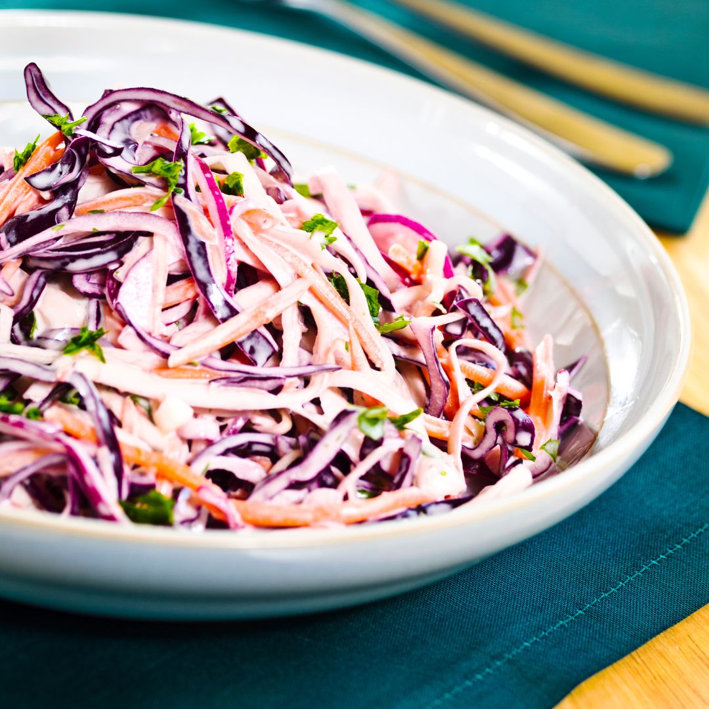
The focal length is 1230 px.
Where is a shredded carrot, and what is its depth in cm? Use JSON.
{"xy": [243, 505], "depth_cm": 26.6}
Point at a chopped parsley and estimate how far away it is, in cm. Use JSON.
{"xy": [379, 419], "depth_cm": 28.7}
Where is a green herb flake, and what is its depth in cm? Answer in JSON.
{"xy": [368, 295], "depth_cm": 32.2}
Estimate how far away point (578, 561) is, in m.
0.31
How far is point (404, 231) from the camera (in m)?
0.36
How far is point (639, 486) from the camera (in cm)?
34.2
